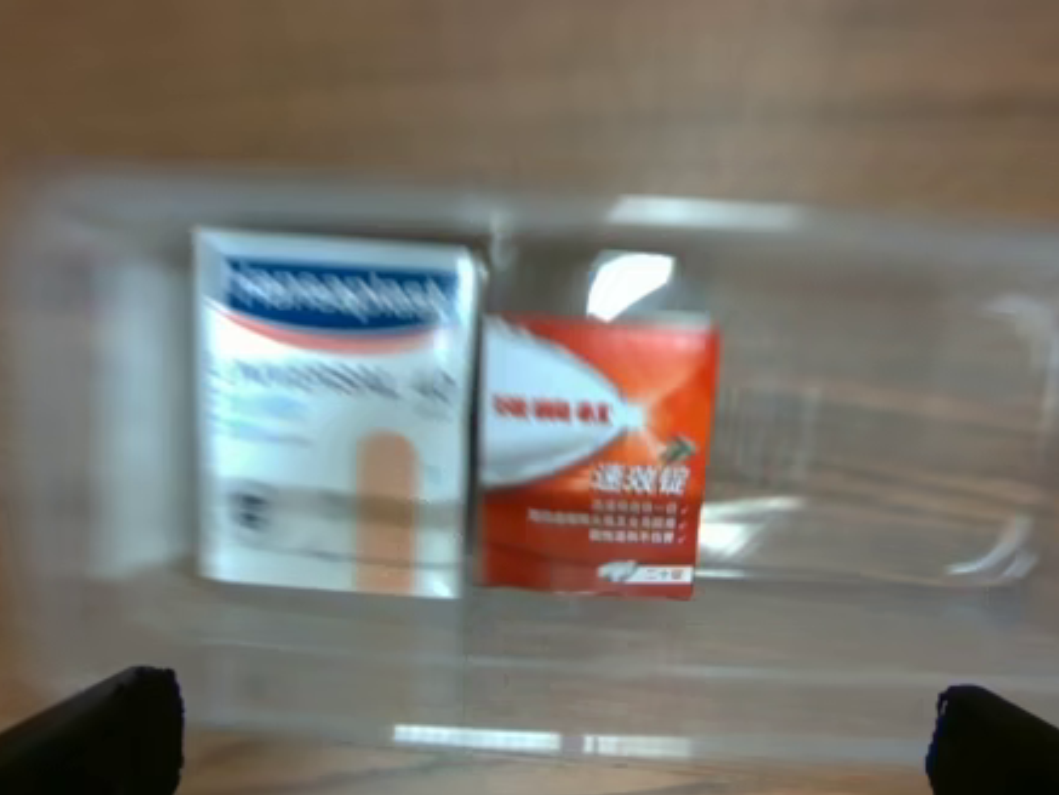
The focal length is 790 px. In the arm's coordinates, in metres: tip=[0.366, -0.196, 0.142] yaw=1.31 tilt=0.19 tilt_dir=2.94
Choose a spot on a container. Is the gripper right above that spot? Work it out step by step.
Container: at (1011, 510)
Going straight down, the gripper lands at: (554, 449)
Gap right in the picture: about 0.145 m
Gap up in the picture: about -0.029 m
Picture right, in the arm's axes = (cos(yaw), sin(yaw)) = (cos(1.31), sin(1.31)) = (0.258, 0.966)
Picture up, in the arm's axes = (-sin(yaw), cos(yaw)) = (-0.966, 0.258)
Move = gap right * picture right + gap up * picture up = 0.145 * (0.258, 0.966) + (-0.029) * (-0.966, 0.258) = (0.065, 0.133) m
Target = tip + move = (0.366, -0.196) + (0.065, 0.133) = (0.431, -0.063) m
Length of the move = sqrt(0.065^2 + 0.133^2) = 0.148 m
Lined up (within 0.02 m)? 0.148 >= 0.02, so no
